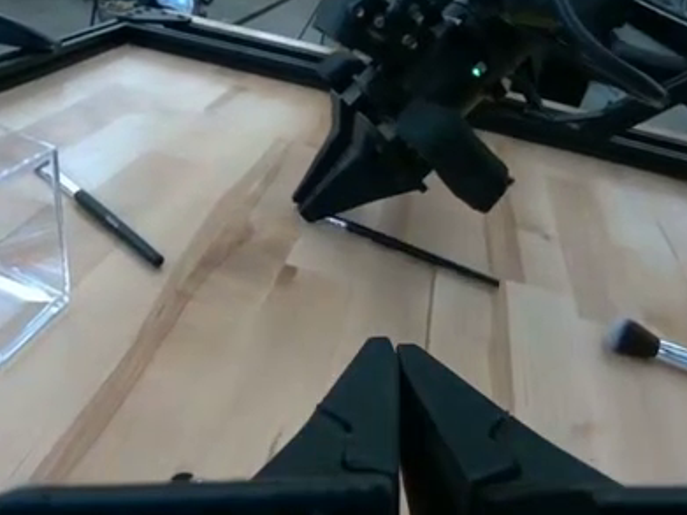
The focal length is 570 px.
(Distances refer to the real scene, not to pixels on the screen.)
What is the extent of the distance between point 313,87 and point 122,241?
0.337 meters

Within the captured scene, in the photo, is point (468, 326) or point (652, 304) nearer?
point (468, 326)

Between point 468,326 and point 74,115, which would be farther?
point 74,115

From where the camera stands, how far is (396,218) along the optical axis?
39.3 centimetres

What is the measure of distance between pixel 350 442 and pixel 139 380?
0.634 ft

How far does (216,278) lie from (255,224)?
2.48 inches

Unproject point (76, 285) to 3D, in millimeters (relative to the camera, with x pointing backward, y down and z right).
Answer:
(-278, 14, -131)

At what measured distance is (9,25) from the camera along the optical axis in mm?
478

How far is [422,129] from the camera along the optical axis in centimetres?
28.3

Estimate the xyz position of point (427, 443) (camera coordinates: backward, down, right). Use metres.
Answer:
(-0.077, 0.025, 0.011)

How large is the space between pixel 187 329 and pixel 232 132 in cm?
23.9

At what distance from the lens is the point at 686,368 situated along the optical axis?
30.5 centimetres

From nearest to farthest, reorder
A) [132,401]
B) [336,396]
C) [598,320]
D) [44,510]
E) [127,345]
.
[44,510] → [336,396] → [132,401] → [127,345] → [598,320]

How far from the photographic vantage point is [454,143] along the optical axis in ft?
0.932

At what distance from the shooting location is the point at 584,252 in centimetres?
40.3

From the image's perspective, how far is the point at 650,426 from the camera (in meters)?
0.267

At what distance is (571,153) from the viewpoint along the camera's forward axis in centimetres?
57.1

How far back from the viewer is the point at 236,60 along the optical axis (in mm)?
600

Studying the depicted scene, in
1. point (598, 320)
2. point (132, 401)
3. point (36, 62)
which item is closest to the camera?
point (132, 401)

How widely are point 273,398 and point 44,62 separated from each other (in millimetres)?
410

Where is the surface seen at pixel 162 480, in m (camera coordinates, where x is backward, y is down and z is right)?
(-0.201, 0.080, -0.065)

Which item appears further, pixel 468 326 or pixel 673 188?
pixel 673 188

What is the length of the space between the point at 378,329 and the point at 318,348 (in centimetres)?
3.6
